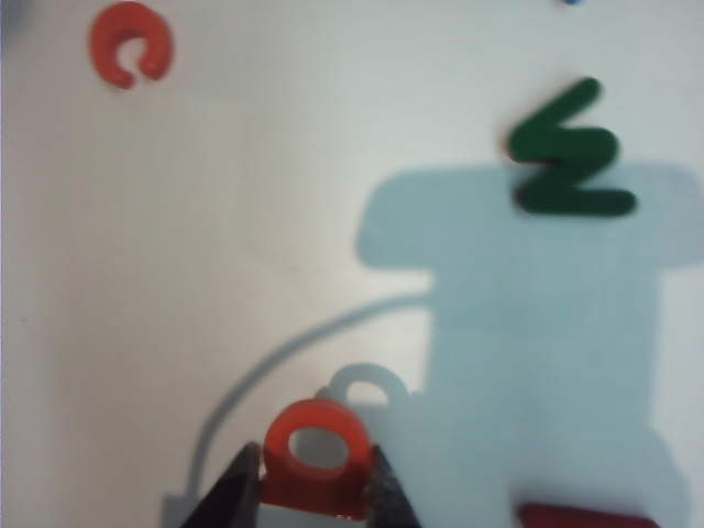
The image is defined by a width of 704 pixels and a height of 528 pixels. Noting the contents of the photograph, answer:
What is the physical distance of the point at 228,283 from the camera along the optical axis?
0.464 feet

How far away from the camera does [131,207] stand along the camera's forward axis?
0.15 meters

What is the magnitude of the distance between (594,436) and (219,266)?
0.11m

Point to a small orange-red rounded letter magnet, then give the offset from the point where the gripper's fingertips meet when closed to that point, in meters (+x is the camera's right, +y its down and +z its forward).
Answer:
(317, 455), offset (-0.002, 0.015, 0.040)

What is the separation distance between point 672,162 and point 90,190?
15.7cm

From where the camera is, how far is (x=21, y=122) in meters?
0.16

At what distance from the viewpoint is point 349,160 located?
0.13 meters

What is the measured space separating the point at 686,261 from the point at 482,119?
2.29 inches

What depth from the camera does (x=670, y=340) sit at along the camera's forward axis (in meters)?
0.12

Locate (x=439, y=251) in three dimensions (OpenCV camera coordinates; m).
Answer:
(0.021, -0.003, 0.128)

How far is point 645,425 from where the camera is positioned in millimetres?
118

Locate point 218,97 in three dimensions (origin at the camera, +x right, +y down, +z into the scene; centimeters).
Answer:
(-3.9, -4.7, 14.2)

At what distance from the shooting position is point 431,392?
12.9 cm

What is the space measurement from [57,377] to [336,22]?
5.24 inches

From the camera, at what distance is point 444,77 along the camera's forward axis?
0.420 ft

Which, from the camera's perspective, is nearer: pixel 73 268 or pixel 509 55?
pixel 509 55

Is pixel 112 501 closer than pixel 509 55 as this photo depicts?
No
